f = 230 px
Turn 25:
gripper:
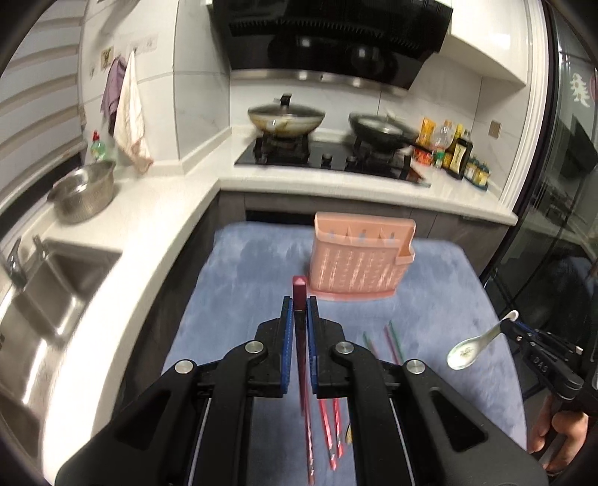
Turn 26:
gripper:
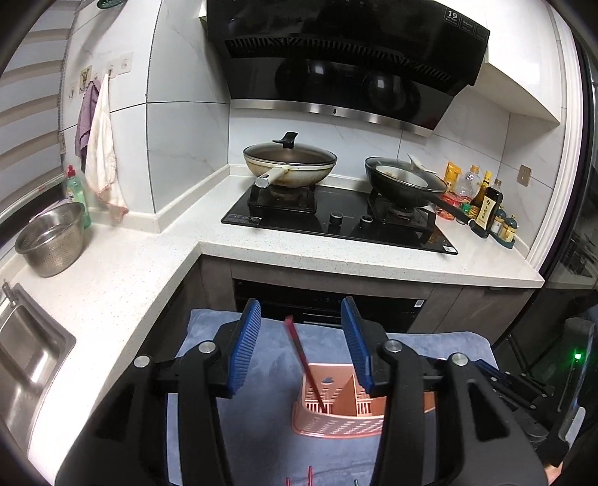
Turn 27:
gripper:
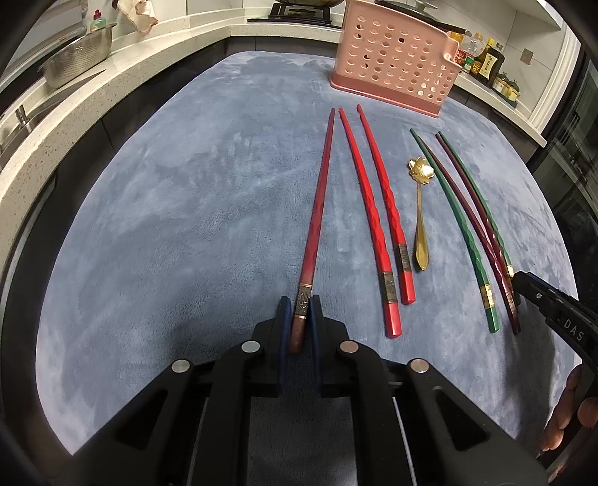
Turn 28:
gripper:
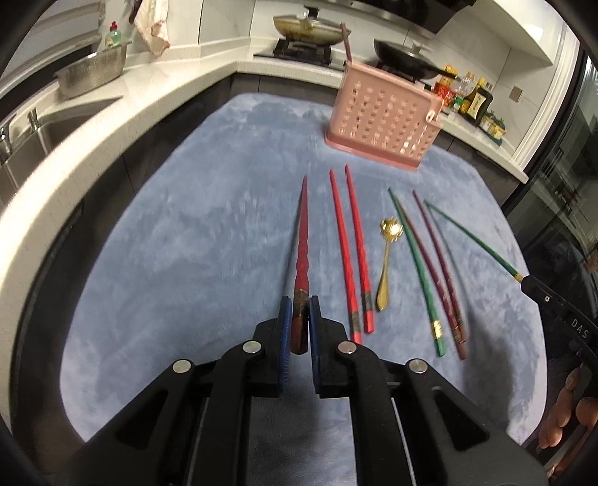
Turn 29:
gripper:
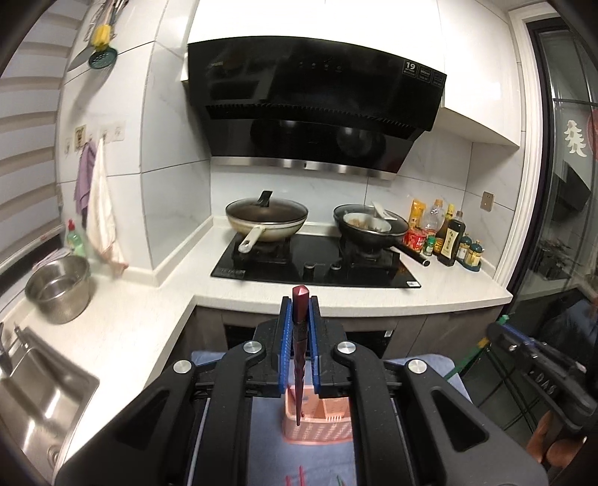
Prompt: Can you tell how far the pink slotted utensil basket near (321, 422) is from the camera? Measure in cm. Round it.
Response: 26 cm.

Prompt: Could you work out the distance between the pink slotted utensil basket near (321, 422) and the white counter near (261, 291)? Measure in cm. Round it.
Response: Straight line: 47 cm.

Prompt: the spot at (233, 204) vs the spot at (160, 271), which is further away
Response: The spot at (233, 204) is further.

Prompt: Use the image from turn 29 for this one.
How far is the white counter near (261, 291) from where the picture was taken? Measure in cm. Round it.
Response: Roughly 70 cm from the viewpoint.

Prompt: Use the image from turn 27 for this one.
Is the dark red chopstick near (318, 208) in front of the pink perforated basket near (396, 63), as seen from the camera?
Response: yes

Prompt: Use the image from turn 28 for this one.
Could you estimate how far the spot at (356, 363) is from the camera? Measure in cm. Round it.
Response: Its depth is about 7 cm.

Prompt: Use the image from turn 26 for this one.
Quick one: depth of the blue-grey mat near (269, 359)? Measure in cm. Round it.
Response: Roughly 37 cm.

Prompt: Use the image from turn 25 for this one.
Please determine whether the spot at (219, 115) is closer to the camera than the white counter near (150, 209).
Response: no

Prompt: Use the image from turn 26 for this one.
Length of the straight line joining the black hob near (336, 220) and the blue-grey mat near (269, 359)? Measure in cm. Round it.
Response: 44 cm

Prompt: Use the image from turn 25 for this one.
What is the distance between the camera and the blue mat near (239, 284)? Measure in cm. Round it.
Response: Maybe 45 cm.

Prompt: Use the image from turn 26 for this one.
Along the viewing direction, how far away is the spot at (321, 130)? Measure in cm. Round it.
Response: Roughly 94 cm.

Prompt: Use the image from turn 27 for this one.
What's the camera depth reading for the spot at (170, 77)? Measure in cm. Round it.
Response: About 30 cm.

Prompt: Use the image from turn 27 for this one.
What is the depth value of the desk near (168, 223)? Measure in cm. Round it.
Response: Depth: 14 cm.

